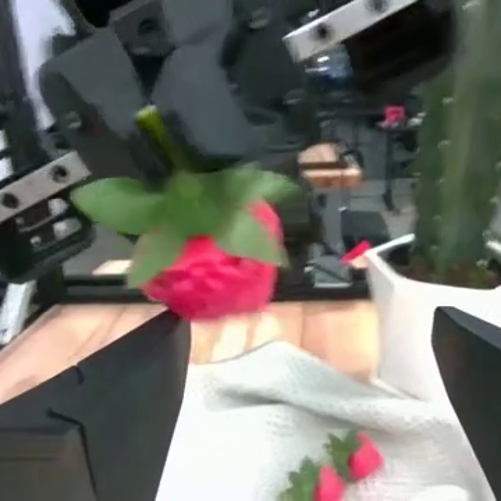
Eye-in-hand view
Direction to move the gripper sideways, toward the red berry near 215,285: left.
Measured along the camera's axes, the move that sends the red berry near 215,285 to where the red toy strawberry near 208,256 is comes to 0.001 m to the left, 0.006 m up and 0.002 m back.
